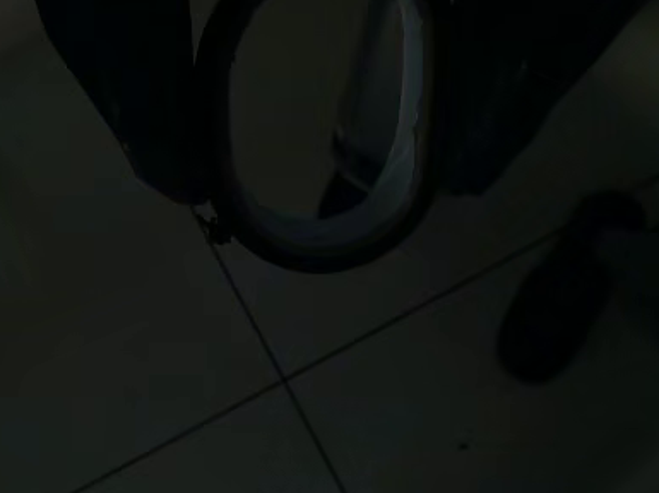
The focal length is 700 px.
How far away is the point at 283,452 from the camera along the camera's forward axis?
683 mm

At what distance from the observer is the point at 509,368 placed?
27.62 inches

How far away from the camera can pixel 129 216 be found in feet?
2.234

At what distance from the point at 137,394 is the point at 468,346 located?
0.331 meters

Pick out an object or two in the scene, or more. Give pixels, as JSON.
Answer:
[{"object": "dark oval ring", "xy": [312, 249]}]

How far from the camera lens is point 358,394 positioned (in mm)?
692

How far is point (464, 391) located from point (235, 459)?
237 mm

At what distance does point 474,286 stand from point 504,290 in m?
0.029

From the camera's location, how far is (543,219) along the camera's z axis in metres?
0.715

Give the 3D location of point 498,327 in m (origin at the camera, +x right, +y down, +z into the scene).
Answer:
(0.166, 0.081, 0.705)

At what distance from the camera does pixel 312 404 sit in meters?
0.688

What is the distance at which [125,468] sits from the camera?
666 millimetres

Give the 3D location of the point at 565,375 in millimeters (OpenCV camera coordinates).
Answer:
(232, 128, 712)

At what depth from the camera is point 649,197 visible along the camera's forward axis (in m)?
0.732

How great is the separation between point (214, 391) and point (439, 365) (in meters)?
0.223
